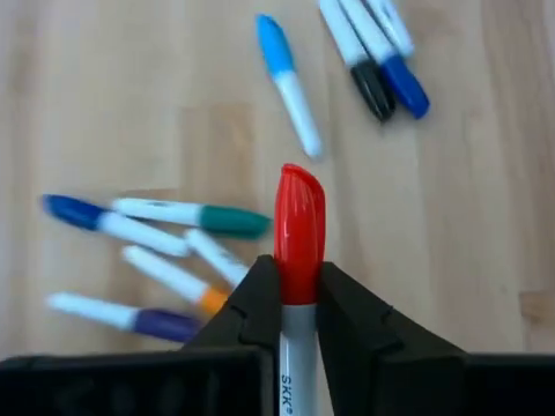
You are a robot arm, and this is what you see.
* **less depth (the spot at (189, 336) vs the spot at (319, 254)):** spot at (319, 254)
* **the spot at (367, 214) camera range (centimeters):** 20.5
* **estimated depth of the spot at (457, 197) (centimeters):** 20.3
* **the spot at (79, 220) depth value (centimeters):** 20.3
